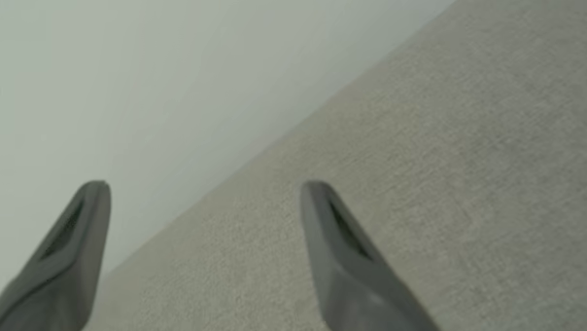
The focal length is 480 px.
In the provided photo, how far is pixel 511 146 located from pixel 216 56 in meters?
0.421

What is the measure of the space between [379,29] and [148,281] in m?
0.414

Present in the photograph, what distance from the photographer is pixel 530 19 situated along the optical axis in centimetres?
34.3

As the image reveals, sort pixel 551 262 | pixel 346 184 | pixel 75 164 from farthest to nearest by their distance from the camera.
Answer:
pixel 75 164 > pixel 346 184 > pixel 551 262

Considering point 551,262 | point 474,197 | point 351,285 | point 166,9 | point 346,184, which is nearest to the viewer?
point 351,285

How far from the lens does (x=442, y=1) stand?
0.610 meters

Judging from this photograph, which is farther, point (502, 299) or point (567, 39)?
point (567, 39)

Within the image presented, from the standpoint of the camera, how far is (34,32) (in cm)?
56.7

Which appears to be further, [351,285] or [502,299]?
[502,299]

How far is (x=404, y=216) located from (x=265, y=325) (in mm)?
107

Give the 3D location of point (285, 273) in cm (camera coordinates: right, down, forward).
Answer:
(-0.6, 7.1, 31.9)

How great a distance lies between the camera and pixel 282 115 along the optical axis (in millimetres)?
669

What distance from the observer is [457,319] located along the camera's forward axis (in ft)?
0.749

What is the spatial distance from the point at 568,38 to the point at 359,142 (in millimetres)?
140

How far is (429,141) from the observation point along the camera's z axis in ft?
1.047

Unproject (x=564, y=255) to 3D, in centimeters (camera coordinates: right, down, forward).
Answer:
(11.2, 3.8, 22.1)

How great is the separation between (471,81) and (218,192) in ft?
0.858

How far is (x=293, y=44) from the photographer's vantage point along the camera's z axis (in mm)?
617

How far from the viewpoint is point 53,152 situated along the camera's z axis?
0.661m

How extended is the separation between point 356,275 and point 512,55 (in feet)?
0.952

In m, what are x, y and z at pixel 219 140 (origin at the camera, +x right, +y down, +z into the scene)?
(-0.107, -0.036, 0.678)

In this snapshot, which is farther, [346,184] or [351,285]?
[346,184]

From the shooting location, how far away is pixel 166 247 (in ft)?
1.591
